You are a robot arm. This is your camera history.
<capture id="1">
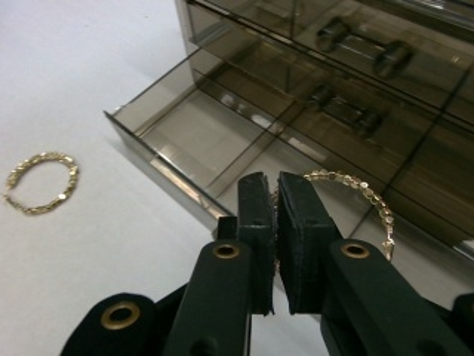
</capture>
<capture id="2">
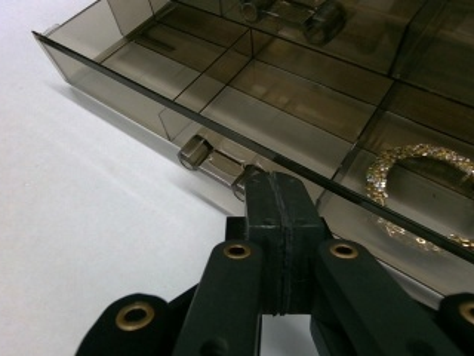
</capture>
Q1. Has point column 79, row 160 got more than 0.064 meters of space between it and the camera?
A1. yes

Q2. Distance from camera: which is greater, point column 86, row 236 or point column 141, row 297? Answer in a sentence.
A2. Looking at point column 86, row 236 and point column 141, row 297, the one further back is point column 86, row 236.

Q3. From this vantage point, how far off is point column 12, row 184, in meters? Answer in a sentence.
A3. Along the camera's viewing axis, point column 12, row 184 is 0.145 meters out.

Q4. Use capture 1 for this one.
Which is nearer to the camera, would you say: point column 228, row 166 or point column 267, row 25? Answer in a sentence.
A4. Checking point column 228, row 166 against point column 267, row 25, the one with less depth is point column 267, row 25.

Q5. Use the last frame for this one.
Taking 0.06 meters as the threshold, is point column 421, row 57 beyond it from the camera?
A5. yes

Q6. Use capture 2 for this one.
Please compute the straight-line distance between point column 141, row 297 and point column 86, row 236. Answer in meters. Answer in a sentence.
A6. Measured in 3D, the distance from point column 141, row 297 to point column 86, row 236 is 0.077 meters.

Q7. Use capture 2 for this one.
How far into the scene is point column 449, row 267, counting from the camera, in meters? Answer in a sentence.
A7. The distance from the camera to point column 449, row 267 is 0.088 meters.

